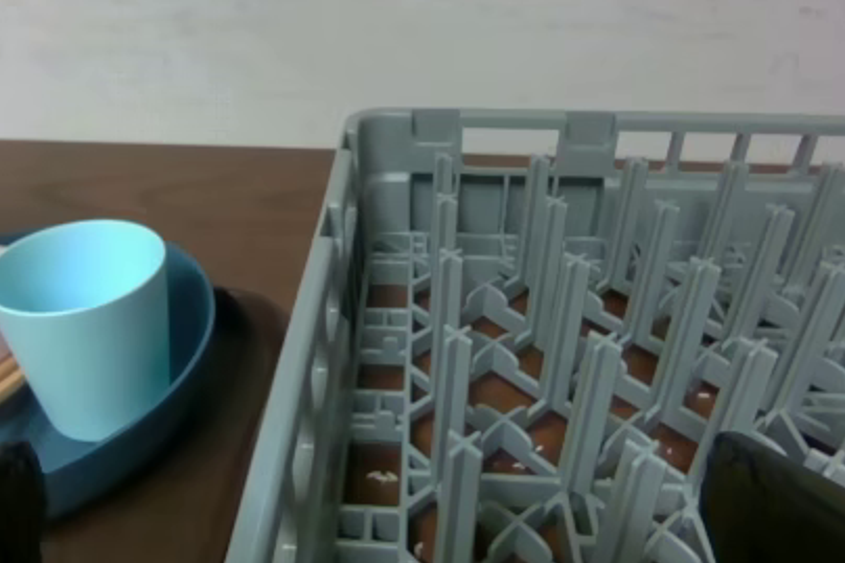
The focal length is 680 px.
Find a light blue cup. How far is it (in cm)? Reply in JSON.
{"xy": [74, 281], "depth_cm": 31.3}
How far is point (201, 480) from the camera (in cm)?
30.1
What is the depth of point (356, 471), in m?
0.304
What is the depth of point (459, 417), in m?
0.258
